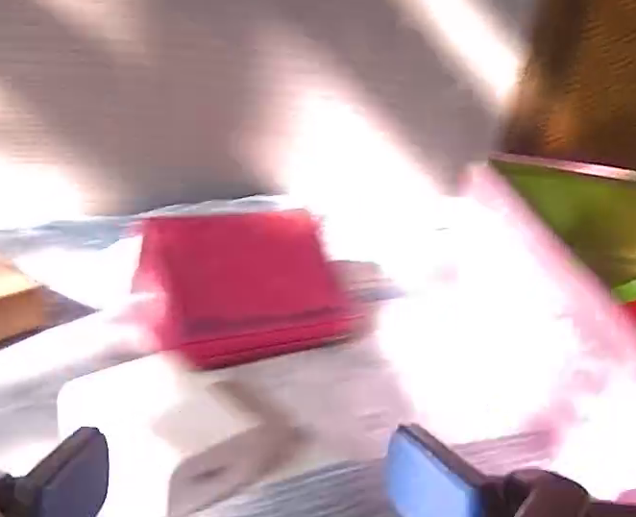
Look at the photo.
Taking the magenta box at 242,285 as the closer one, how much farther is pixel 405,66?
It's 11.1 cm deeper.
Not the pixel distance, the real one: how far is the magenta box at 242,285 from the white box at 195,449?
Looks like 11.0 cm.
I'm checking: the white box at 195,449 further than 10 cm from the camera?
yep
closer to camera: pixel 355,113 or pixel 555,291?
Pixel 555,291 is nearer the lens.
the camera and pixel 340,345 less than 50 cm apart?
yep
Work out how far pixel 4,141 is from the camera's viewpoint.
The depth is 37.2 cm.
checking depth order, pixel 272,491 or pixel 562,233 nearer the camera?
Looks like pixel 272,491.
Kindly provide the distance between pixel 4,141 and pixel 272,491.
Around 25.6 cm.
